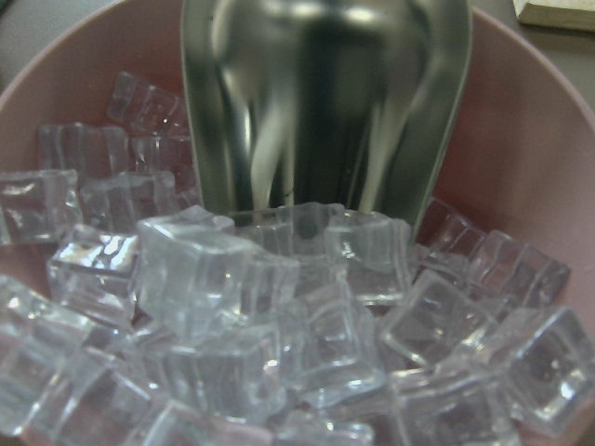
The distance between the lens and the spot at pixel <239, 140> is 16.3 cm.
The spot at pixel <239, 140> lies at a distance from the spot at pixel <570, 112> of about 11.9 cm.
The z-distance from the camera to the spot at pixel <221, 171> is 16.6 cm.
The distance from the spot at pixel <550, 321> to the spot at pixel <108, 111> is 17.7 cm.
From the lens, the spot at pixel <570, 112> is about 15.2 cm away.
